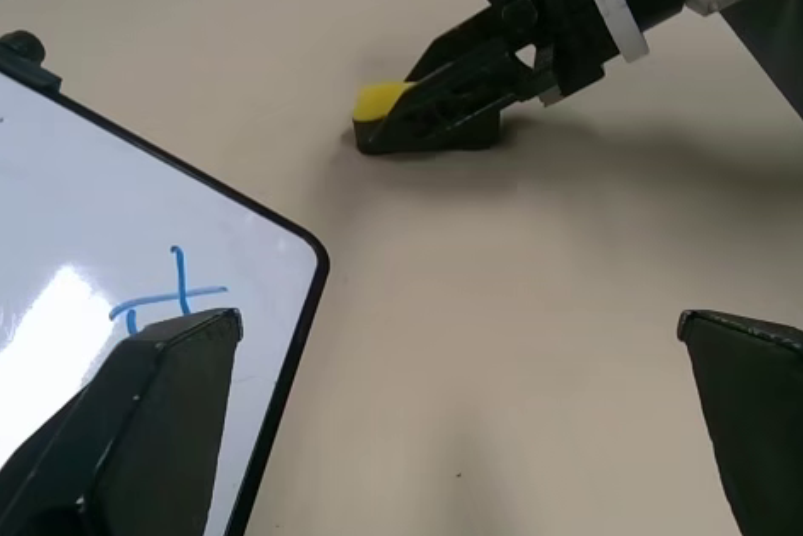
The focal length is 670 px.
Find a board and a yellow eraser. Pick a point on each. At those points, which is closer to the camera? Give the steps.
Board: pixel (31, 230), depth ≈ 19.2 cm
Yellow eraser: pixel (376, 101), depth ≈ 32.9 cm
Comparison: 19.2 < 32.9
Closer to the camera: board
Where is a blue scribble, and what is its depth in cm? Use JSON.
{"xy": [182, 293], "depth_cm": 20.8}
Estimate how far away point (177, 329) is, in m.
0.087
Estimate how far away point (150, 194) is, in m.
0.228
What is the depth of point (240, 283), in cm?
22.4
